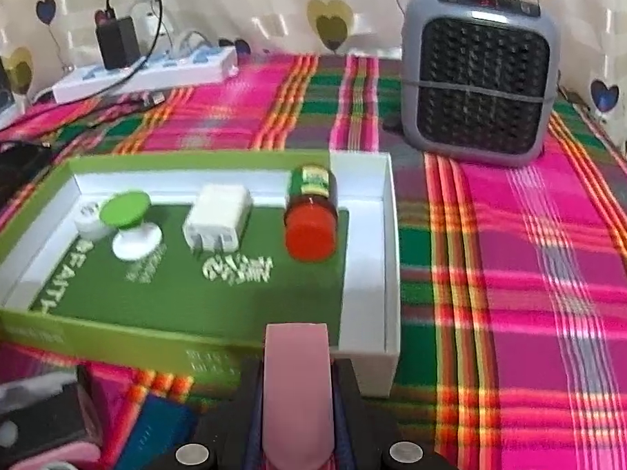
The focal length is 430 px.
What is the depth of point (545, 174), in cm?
29.5
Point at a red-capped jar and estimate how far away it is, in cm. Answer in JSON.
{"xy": [313, 217], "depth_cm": 22.4}
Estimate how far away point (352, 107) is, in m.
0.39
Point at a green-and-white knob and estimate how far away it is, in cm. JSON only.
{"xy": [125, 217], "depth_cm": 23.3}
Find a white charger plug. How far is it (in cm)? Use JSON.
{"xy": [218, 217], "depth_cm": 24.2}
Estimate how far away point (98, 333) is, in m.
0.17
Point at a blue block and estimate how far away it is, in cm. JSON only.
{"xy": [151, 437], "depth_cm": 15.7}
